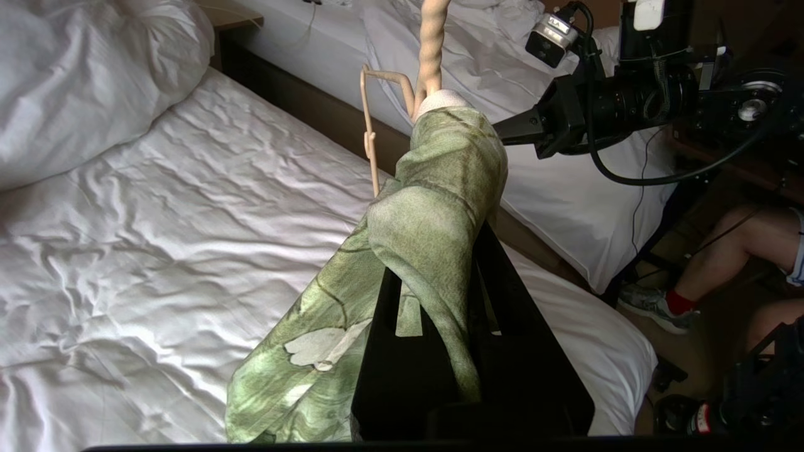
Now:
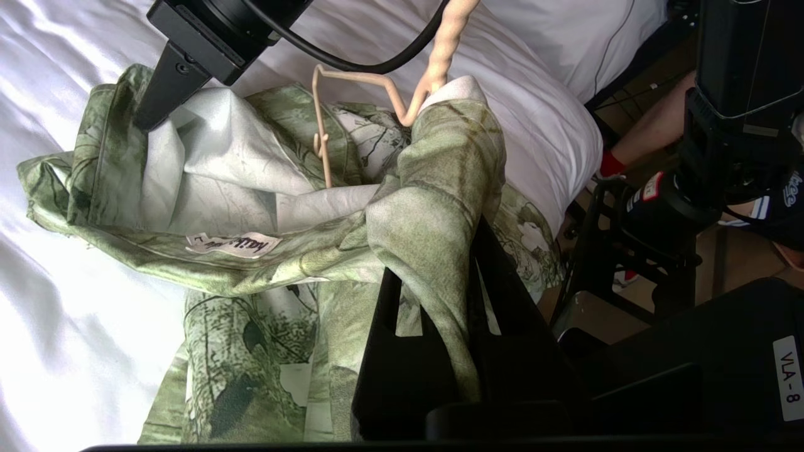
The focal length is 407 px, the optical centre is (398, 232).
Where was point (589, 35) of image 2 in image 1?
[613, 212]
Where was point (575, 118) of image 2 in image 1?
[616, 340]
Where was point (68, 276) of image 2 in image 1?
out of view
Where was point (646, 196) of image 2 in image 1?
[700, 428]
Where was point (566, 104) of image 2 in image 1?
[604, 329]
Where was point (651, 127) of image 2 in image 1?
[706, 266]
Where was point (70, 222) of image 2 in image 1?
out of view
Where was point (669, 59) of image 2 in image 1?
[698, 209]
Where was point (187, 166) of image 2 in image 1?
out of view
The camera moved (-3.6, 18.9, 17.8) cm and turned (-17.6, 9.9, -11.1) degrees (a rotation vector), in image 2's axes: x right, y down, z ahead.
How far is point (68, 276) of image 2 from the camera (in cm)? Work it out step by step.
Match in image 1: out of view, so can't triangulate
Depth ≈ 25.8 cm
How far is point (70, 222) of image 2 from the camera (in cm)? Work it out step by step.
Match in image 1: out of view, so can't triangulate
Depth ≈ 22.4 cm
